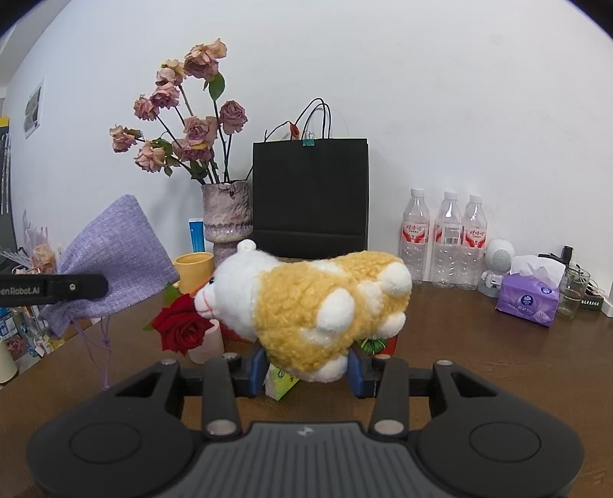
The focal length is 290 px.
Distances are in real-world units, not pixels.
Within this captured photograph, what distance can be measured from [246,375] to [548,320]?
596 mm

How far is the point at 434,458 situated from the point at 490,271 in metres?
0.686

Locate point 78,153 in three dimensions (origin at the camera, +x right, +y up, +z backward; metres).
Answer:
(-1.066, 0.574, -0.914)

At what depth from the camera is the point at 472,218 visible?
564mm

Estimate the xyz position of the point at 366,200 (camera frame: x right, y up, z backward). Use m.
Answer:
(0.121, 0.154, -0.552)

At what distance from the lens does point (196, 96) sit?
0.688 meters

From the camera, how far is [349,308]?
0.109 m

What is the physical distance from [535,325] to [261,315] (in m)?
0.576

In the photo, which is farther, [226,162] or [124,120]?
[124,120]

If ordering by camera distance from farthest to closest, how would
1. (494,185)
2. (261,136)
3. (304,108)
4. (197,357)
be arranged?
1. (261,136)
2. (304,108)
3. (494,185)
4. (197,357)

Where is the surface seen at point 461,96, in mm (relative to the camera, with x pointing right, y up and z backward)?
(369, 429, -502)

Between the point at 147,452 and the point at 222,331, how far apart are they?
16.21 inches

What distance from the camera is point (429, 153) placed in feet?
1.905

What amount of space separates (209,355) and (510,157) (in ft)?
2.490

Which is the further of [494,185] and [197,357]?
[494,185]

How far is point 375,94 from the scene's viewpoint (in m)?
0.566

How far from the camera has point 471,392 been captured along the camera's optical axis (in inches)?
2.84

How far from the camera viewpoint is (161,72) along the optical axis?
0.443 m

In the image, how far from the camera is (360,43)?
52.1 cm

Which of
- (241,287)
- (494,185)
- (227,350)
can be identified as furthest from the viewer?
(494,185)

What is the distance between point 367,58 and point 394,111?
0.159 m

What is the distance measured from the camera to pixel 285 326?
0.375 ft

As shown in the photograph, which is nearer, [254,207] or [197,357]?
[197,357]
